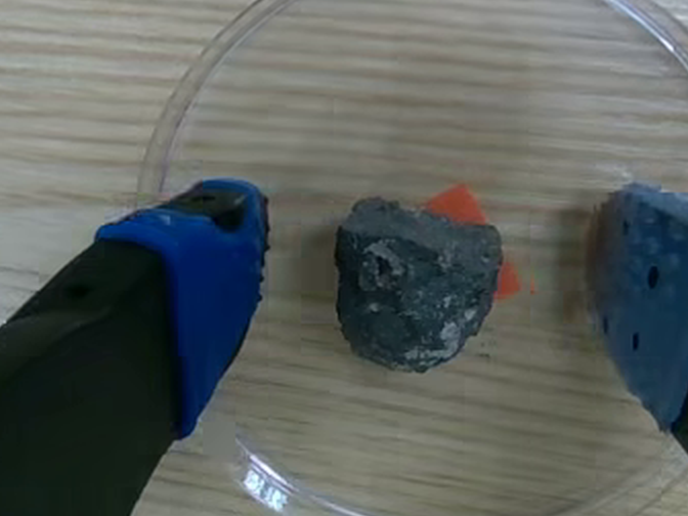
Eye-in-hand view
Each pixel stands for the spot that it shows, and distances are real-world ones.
What's the as-the-crow-flies distance from point (224,35) to point (545,41)? Approximately 2.0 inches.
What is the depth value of point (388,351)? Approximately 4.6 inches.
which one is more distant point (447,445) or point (130,246) Point (447,445).
Checking: how far is point (224,35) from my camera right now? Approximately 5.0 inches.
Compute the depth of point (545,41) in camera coordinates. Approximately 4.8 inches.
Distance of point (230,259) from the lens? Approximately 4.6 inches.
Quick sanity check: point (107,236) more than 10 inches out from the camera? No.
